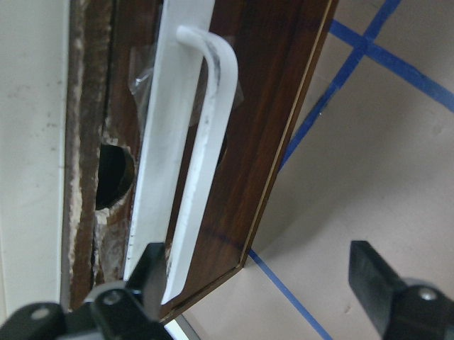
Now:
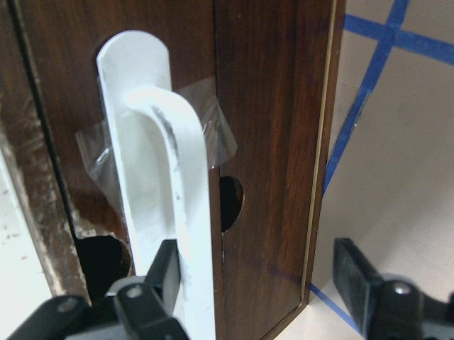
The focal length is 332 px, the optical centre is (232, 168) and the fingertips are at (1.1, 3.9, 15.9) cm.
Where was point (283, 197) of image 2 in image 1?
[252, 161]
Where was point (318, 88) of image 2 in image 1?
[299, 75]
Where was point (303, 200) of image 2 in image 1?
[264, 170]
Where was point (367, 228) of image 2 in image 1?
[310, 202]
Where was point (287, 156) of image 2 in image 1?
[264, 126]
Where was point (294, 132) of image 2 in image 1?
[274, 107]
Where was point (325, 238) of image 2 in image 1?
[272, 208]
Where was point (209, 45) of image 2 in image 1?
[239, 9]
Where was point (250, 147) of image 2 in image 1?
[242, 109]
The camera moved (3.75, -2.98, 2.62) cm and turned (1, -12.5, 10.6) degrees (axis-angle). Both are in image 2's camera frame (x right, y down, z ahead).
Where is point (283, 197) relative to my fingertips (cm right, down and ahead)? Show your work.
Match in image 1: (252, 161)
Lens distortion: small
With the camera's turn undone = (252, 161) rotated by (-1, 12.5, -10.6) degrees = (325, 156)
Disparity in x = 325 - 283 = 42 px
Pixels from centre = 325 - 232 = 93 px
Depth = (focal length * move right - pixels from centre * move ahead) / disparity = (332 * 3.75 - 93 * 2.62) / 42 = (1245 - 243.66) / 42 = 1001.34 / 42 = 23.8 cm
Right of the camera = (x - centre x) * depth / focal length = (283 - 232) * 23.8 / 332 = 3.7 cm
Down from the camera = (y - centre y) * depth / focal length = (197 - 168) * 23.8 / 332 = 2.1 cm
Offset = (right, down, depth) - fingertips = (3.7, 2.1, 23.8) - (1.1, 3.9, 15.9) = (2.6, -1.8, 7.9) cm
Would the fingertips close on that exact spot? no
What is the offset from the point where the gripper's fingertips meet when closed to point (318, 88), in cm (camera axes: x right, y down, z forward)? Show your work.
Match in image 1: (299, 75)
Lens distortion: small
With the camera's turn undone = (299, 75) rotated by (-1, 12.5, -10.6) degrees = (359, 57)
Disparity in x = 359 - 318 = 41 px
Pixels from centre = 359 - 232 = 127 px
Depth = (focal length * move right - pixels from centre * move ahead) / disparity = (332 * 3.75 - 127 * 2.62) / 41 = (1245 - 332.74) / 41 = 912.26 / 41 = 22.3 cm
Right of the camera = (x - centre x) * depth / focal length = (318 - 232) * 22.3 / 332 = 5.8 cm
Down from the camera = (y - centre y) * depth / focal length = (88 - 168) * 22.3 / 332 = -5.4 cm
Offset = (right, down, depth) - fingertips = (5.8, -5.4, 22.3) - (1.1, 3.9, 15.9) = (4.7, -9.3, 6.4) cm
Would the fingertips close on that exact spot? no
